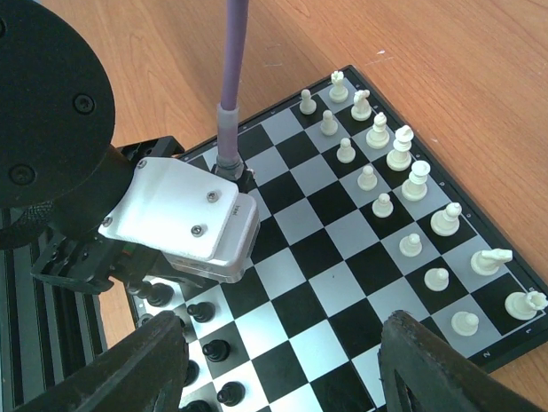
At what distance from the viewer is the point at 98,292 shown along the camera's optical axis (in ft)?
0.60

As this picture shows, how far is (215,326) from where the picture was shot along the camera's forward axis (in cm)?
26.7

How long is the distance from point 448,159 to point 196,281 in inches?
9.20

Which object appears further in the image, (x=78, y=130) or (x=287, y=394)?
(x=287, y=394)

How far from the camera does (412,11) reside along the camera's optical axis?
0.38 m

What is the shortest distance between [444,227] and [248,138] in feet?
0.62

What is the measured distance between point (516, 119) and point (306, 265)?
0.748ft

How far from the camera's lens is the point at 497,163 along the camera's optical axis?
28.9cm

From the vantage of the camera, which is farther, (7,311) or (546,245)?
(7,311)

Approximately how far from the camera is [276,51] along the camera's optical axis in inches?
15.70

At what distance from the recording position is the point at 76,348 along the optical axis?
0.31m

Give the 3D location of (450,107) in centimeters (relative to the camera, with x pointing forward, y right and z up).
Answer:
(32.1, 16.5, 9.2)

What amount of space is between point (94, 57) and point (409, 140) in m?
0.22

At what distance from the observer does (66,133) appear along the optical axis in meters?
0.10

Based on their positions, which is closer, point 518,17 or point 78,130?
point 78,130

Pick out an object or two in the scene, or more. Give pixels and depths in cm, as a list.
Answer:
- small black-and-silver checkered board [331, 295]: 25.8 cm

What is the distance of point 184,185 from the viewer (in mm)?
176

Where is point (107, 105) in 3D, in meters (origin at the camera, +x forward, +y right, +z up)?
(0.110, -0.053, 0.032)
